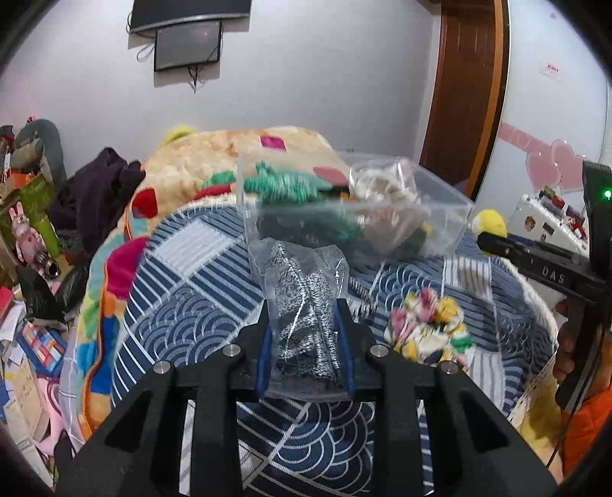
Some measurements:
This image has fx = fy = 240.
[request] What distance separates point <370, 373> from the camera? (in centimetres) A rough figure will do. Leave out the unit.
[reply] 7
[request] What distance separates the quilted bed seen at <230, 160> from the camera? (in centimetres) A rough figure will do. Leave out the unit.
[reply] 63
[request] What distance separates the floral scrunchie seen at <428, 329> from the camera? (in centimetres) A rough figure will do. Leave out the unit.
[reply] 16
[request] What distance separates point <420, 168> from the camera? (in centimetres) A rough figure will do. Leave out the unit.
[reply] 30
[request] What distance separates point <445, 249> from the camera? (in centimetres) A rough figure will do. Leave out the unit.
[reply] 26
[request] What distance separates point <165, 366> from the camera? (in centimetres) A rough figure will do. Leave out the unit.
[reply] 6
